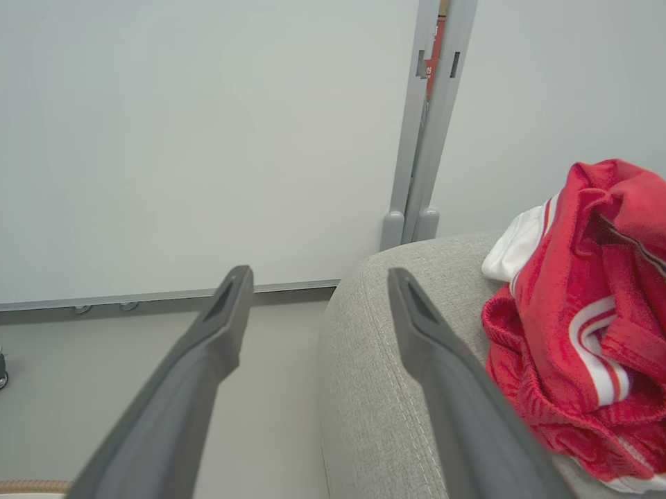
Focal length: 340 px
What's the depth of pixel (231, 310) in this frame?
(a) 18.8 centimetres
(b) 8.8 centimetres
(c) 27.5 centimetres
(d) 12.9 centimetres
b
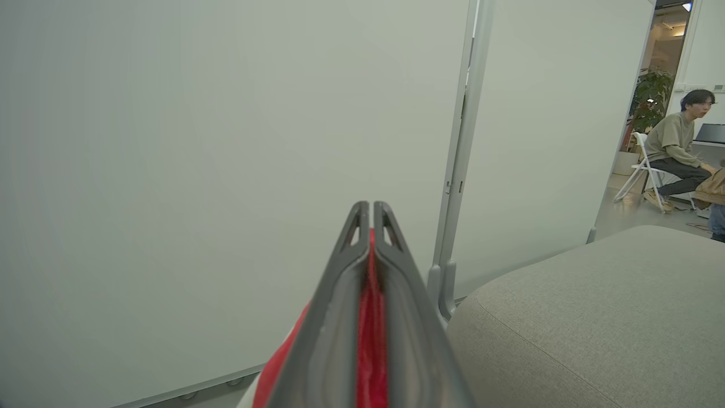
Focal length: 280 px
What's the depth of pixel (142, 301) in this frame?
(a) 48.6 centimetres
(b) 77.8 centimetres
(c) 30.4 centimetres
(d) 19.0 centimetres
a
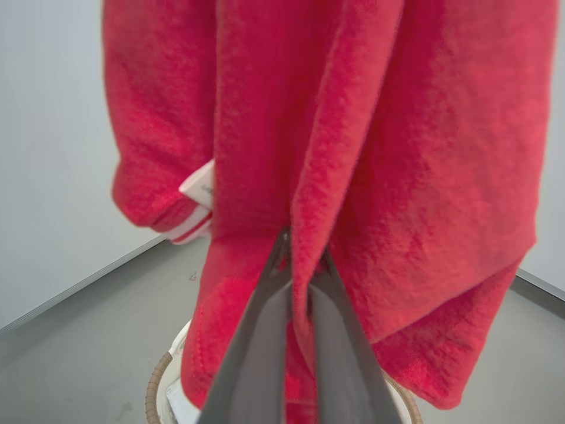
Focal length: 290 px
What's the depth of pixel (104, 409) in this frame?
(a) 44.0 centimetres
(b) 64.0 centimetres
a
